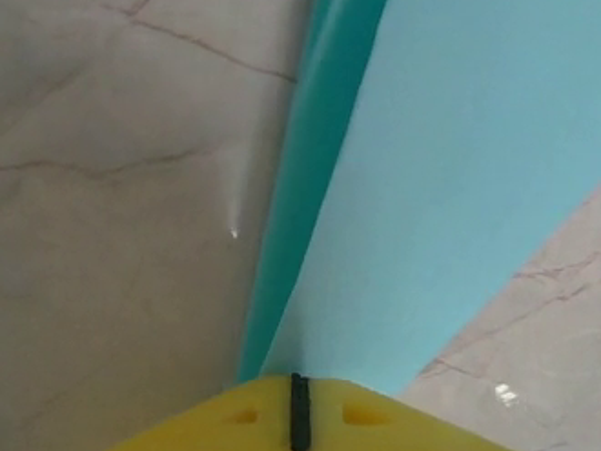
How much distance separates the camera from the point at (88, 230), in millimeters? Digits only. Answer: 80
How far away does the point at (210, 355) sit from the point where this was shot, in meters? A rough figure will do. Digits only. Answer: 0.10
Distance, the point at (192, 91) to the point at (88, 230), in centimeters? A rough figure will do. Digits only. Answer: 2
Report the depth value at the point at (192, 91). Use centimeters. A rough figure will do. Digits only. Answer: 8
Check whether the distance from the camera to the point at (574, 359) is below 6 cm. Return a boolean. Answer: false
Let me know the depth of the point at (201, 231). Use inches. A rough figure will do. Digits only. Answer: 3
